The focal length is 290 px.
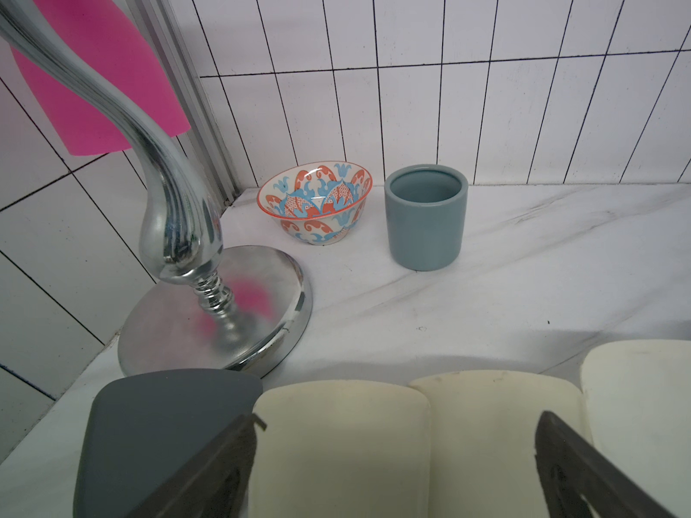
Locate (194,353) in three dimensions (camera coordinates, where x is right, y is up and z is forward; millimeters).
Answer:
(-106, -64, 225)

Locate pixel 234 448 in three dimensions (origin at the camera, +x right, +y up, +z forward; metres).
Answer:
(-0.031, -0.051, 0.089)

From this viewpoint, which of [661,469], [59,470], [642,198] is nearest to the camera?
[661,469]

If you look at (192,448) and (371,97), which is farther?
(371,97)

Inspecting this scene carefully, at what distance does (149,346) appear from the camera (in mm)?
235

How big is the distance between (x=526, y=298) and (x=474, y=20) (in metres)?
0.29

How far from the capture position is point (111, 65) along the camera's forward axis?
0.22 meters

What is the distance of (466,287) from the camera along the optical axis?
250 millimetres

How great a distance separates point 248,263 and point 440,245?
0.18 metres

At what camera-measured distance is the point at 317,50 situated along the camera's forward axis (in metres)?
0.35

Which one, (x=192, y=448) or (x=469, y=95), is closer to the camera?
(x=192, y=448)

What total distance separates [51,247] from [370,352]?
285 mm

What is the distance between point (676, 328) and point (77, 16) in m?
0.46

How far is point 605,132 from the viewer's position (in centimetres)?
33.5

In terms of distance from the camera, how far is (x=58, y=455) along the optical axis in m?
0.21

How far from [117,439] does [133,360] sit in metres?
0.07

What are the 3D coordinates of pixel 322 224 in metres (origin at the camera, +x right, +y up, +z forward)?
(-0.019, 0.030, 0.278)

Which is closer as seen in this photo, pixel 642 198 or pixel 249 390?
pixel 249 390

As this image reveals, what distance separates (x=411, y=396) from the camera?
145mm

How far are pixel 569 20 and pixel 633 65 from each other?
0.09 m

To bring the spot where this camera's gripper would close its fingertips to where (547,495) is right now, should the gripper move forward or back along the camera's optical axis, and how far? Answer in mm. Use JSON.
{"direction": "back", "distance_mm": 17}

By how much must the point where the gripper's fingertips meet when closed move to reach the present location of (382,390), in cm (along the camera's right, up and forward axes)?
(0.7, -1.3, 5.4)

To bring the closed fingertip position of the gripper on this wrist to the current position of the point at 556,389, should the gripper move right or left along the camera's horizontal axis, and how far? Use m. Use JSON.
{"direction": "right", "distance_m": 0.097}

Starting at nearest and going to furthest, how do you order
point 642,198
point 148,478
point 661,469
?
point 661,469, point 148,478, point 642,198

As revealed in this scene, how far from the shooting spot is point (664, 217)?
0.27 metres

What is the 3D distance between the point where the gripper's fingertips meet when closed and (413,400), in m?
0.06

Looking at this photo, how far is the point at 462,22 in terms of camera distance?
12.09 inches
